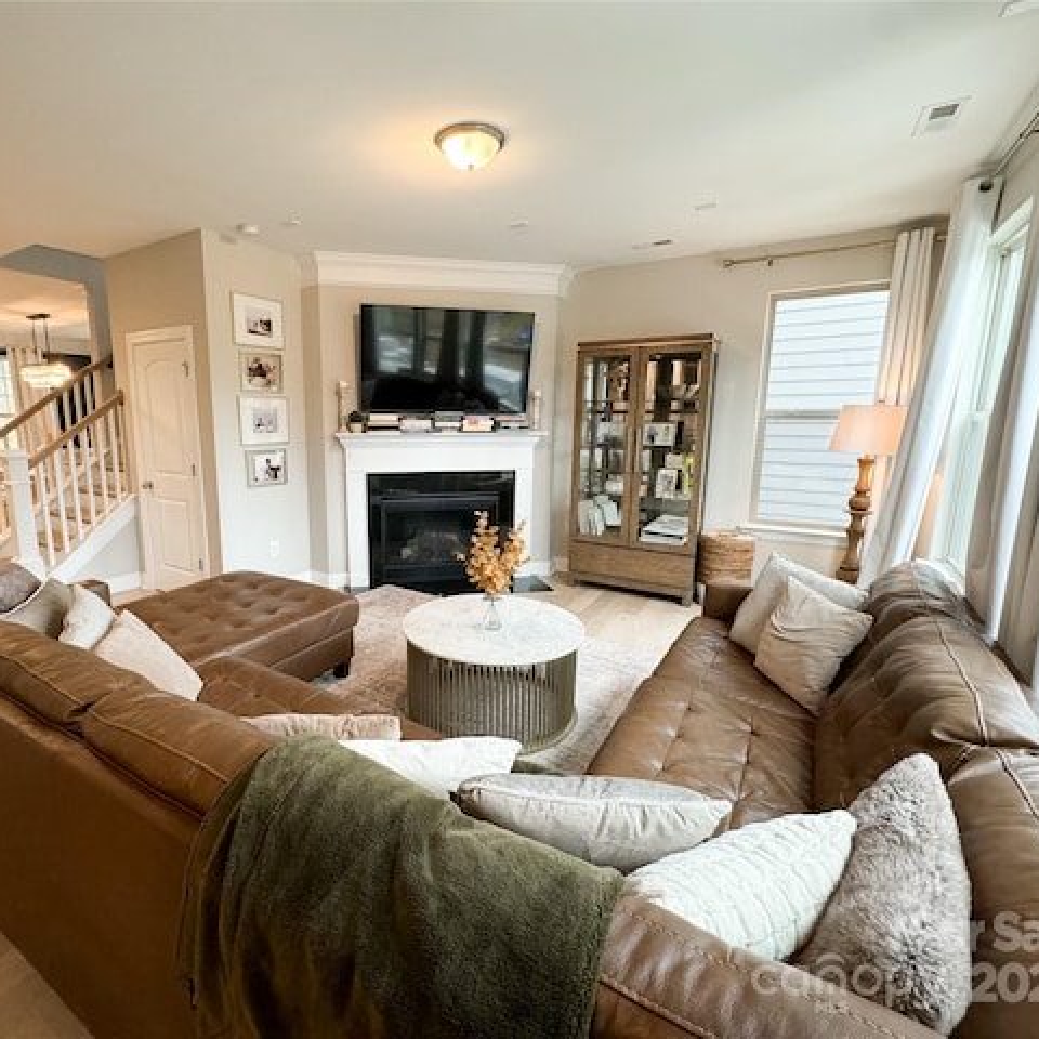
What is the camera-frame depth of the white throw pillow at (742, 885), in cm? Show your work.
Edge pixels: (626, 878), (840, 878)
Physical size across the line of sight ≈ 29.1 cm
Size in pixels = 840 − 626 = 214 px
Focal length ≈ 580 px
Distance from the camera = focal length × physical size / size in pixels = 580 × 29.1 / 214 = 78.9 cm
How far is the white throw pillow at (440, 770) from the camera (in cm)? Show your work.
Edge pixels: (345, 747), (519, 744)
Physical size across the line of sight ≈ 32.6 cm
Size in pixels = √((519 − 345)² + (747 − 744)²) = 174 px
Distance from the camera = focal length × physical size / size in pixels = 580 × 32.6 / 174 = 108.7 cm
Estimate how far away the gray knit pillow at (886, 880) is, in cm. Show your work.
Edge pixels: (923, 752), (923, 1025)
Physical size across the line of sight ≈ 34.4 cm
Size in pixels = 1025 − 752 = 273 px
Distance from the camera = focal length × physical size / size in pixels = 580 × 34.4 / 273 = 73.1 cm
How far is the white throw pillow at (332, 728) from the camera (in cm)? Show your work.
Edge pixels: (243, 720), (401, 724)
Physical size across the line of sight ≈ 37.1 cm
Size in pixels = √((401 − 243)² + (724 − 720)²) = 158 px
Distance from the camera = focal length × physical size / size in pixels = 580 × 37.1 / 158 = 136.2 cm
